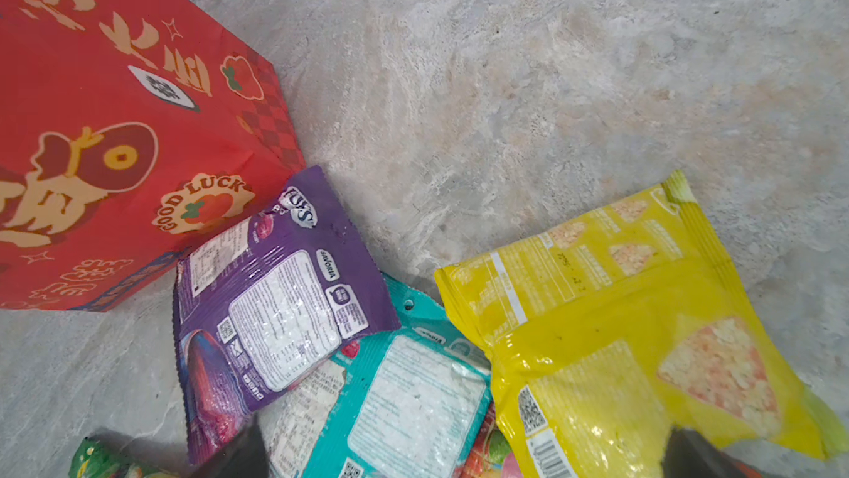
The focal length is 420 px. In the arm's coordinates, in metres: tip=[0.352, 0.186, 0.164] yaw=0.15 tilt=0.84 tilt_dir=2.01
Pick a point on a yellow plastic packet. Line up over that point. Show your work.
Yellow plastic packet: pixel (607, 313)
Where the gripper would land: (529, 412)
Gap right in the image ≈ 0.034 m
Gap up in the image ≈ 0.036 m
Image right, in the arm's axes = (cos(yaw), sin(yaw)) = (cos(0.15), sin(0.15)) = (0.989, 0.149)
Image up, in the arm's axes = (-sin(yaw), cos(yaw)) = (-0.149, 0.989)
Move = gap right · image right + gap up · image up = 0.034 · (0.989, 0.149) + 0.036 · (-0.149, 0.989) = (0.028, 0.041) m
Target = tip + move = (0.352, 0.186) + (0.028, 0.041) = (0.380, 0.227) m
Distance to move = √(0.028² + 0.041²) = 0.050 m
Lined up before moving (within 0.02 m)? 0.050 ≥ 0.02, so no
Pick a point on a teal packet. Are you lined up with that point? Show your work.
Teal packet: pixel (368, 468)
Where the gripper would land: (529, 412)
Gap right in the image ≈ -0.085 m
Gap up in the image ≈ -0.027 m
Image right, in the arm's axes = (cos(yaw), sin(yaw)) = (cos(0.15), sin(0.15)) = (0.989, 0.149)
Image up, in the arm's axes = (-sin(yaw), cos(yaw)) = (-0.149, 0.989)
Move = gap right · image right + gap up · image up = -0.085 · (0.989, 0.149) + (-0.027) · (-0.149, 0.989) = (-0.080, -0.039) m
Target = tip + move = (0.352, 0.186) + (-0.080, -0.039) = (0.272, 0.147) m
Distance to move = √((-0.080)² + (-0.039)²) = 0.089 m
Lined up (within 0.02 m)? 0.089 ≥ 0.02, so no
